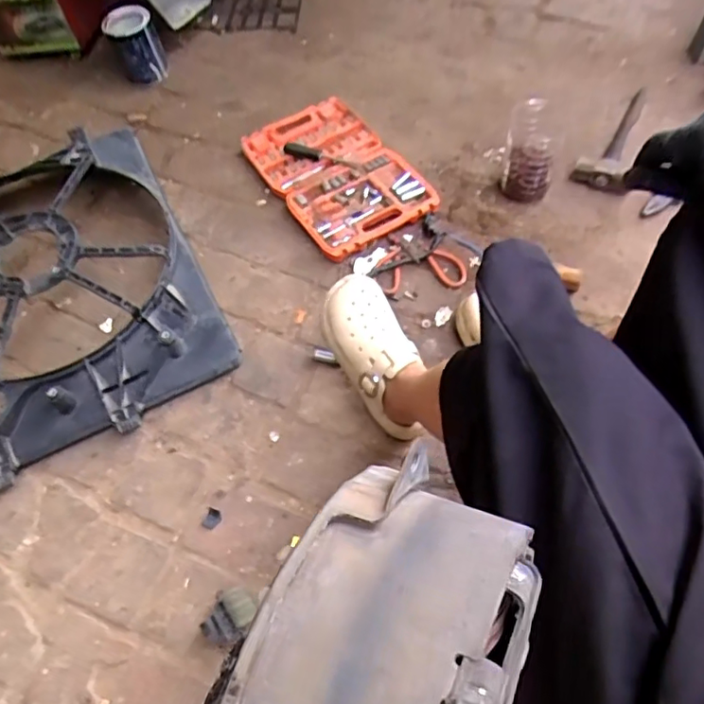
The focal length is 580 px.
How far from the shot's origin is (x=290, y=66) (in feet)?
4.590

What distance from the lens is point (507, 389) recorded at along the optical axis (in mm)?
412

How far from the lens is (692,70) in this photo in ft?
4.157

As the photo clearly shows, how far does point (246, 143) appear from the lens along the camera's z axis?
119.2 cm

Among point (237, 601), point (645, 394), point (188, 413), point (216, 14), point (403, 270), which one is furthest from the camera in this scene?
point (216, 14)

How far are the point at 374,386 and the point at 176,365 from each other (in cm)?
32.4

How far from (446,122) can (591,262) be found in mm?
482

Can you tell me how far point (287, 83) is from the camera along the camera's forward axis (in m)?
1.379

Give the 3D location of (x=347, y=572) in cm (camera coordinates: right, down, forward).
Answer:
(-0.1, 5.0, 13.2)

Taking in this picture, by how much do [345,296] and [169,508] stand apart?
39.7 cm

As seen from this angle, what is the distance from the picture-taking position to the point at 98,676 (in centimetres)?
73.6

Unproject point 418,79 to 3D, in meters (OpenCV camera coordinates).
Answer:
(0.150, -0.613, 1.312)

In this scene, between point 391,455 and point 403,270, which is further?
point 403,270

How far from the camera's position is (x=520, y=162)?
1063 mm

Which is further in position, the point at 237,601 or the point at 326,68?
the point at 326,68

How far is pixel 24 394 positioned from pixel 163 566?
1.065 feet

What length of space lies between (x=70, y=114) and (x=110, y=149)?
0.572 feet

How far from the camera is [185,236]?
1.091 meters

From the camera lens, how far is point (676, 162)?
0.457 m

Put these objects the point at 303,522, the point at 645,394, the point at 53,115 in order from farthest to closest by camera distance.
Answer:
the point at 53,115, the point at 303,522, the point at 645,394

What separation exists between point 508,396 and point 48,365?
0.839 meters

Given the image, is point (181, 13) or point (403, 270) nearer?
point (403, 270)

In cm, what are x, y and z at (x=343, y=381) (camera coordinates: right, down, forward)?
(-1.4, 4.7, 92.7)
